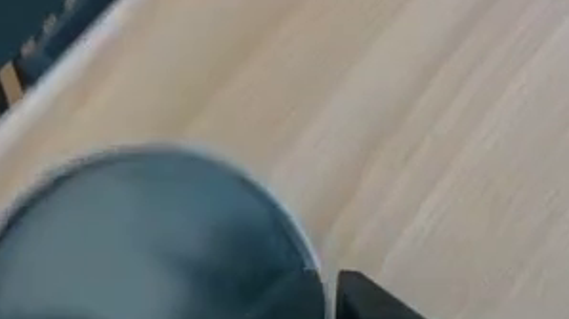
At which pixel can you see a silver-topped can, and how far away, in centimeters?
(134, 289), 13.8 centimeters

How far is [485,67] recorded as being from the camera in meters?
0.228

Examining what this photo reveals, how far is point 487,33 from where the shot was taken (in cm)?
23.1

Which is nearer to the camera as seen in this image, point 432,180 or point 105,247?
point 105,247

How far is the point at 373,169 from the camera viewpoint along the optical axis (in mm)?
219

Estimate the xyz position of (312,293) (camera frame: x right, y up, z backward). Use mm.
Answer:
(4, -20, -93)

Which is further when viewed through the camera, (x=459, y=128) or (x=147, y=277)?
(x=459, y=128)

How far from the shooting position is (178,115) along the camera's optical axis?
21.8cm

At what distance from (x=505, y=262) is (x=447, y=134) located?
49 millimetres

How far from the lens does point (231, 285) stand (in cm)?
13.6

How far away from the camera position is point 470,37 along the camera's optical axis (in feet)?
0.756

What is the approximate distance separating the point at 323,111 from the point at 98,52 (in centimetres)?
8.3

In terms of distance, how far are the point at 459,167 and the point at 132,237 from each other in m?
0.126

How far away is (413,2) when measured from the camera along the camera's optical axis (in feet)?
0.761

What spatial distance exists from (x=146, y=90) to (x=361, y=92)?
0.252ft

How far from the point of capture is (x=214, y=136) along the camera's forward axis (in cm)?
21.8

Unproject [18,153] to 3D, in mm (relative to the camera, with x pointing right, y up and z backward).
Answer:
(-92, 2, -212)

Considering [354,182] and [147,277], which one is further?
[354,182]
